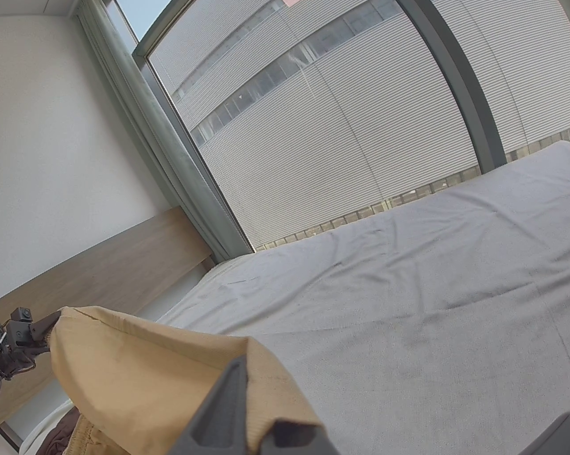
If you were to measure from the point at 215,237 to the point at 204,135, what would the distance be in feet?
2.20

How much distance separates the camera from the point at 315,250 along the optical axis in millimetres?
940

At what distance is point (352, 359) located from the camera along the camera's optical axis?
36.2 cm

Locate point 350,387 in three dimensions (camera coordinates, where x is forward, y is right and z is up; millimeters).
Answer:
(308, 110, -246)

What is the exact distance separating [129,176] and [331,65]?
1320 millimetres

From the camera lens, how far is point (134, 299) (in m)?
0.94

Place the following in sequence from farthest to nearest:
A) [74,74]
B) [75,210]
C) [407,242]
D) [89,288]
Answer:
1. [74,74]
2. [75,210]
3. [89,288]
4. [407,242]

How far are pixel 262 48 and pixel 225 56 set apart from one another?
9.38 inches

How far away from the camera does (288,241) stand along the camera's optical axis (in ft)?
4.70

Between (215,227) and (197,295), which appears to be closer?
(197,295)

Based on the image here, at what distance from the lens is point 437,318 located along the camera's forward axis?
348mm

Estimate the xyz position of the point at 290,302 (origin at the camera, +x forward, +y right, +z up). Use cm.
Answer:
(64.2, 1.8, -21.4)

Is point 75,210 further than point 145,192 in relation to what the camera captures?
No

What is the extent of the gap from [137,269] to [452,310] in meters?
1.25

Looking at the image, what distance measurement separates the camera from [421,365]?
0.28m

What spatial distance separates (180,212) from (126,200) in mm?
353

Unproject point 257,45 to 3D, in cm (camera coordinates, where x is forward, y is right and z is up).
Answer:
(104.9, -11.9, 99.0)

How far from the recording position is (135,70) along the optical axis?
1.12 m

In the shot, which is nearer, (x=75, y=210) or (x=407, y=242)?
(x=407, y=242)

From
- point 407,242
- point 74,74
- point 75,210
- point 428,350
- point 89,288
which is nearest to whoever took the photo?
point 428,350

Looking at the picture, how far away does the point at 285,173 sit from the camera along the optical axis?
128.3cm

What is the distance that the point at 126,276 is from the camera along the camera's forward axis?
3.130ft

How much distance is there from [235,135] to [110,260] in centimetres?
98.4
